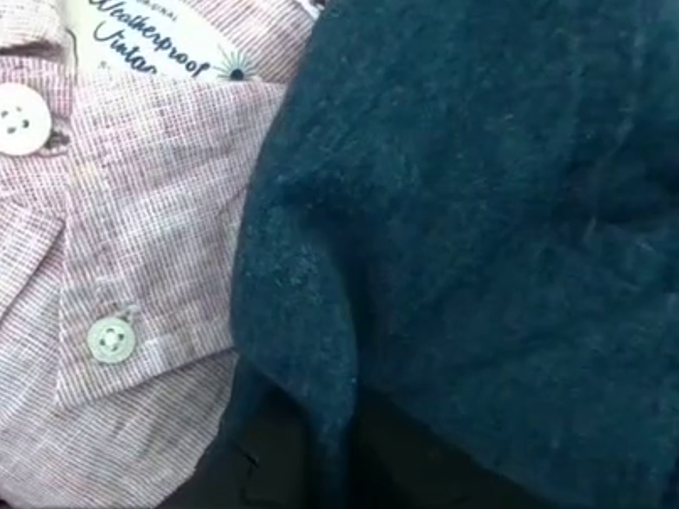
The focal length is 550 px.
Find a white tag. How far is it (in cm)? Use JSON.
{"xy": [140, 32], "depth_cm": 10.4}
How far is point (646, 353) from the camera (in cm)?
10.5
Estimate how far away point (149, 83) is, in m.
0.101
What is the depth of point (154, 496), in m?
0.115
